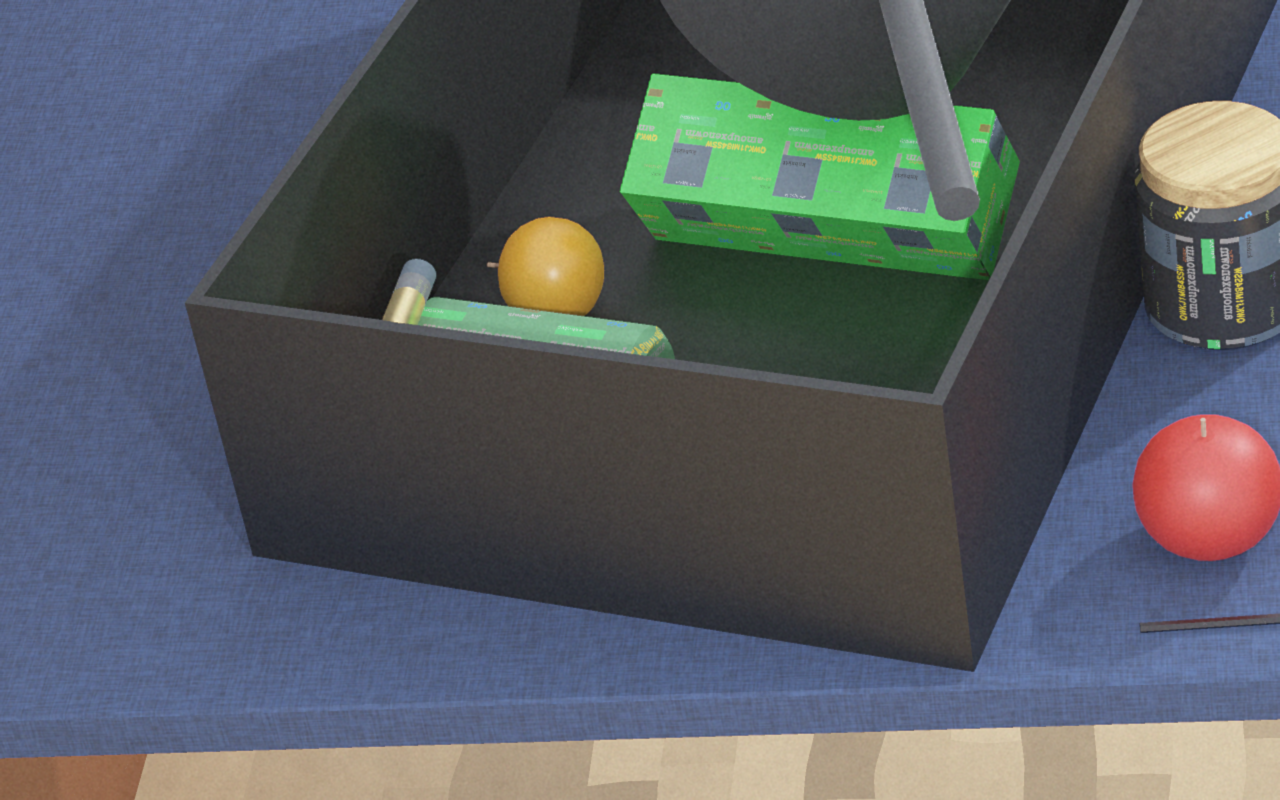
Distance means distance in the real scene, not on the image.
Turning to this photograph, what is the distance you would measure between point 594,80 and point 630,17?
6.8cm

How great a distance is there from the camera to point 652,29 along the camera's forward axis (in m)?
2.406

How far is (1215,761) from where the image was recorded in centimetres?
288.2

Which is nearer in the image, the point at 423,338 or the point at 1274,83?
the point at 423,338

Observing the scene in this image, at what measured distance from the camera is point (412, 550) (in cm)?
202.4

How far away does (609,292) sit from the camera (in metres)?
2.204

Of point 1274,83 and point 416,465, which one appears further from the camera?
point 1274,83

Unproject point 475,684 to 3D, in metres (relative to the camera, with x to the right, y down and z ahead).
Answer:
(-0.083, 0.143, 1.971)

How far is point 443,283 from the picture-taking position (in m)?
2.233

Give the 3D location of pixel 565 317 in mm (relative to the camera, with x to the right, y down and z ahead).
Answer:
(-40, -44, 2087)

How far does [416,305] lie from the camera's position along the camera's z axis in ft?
6.849

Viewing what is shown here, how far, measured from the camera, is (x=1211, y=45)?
7.236 ft

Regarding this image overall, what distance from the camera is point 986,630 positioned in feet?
6.357

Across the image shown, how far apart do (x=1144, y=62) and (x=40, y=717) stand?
0.670 metres

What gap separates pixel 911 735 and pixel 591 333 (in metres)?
0.952

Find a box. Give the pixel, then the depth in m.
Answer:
(809, 181), 2.145 m

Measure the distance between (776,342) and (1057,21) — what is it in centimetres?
33.2

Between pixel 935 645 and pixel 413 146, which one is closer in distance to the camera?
pixel 935 645
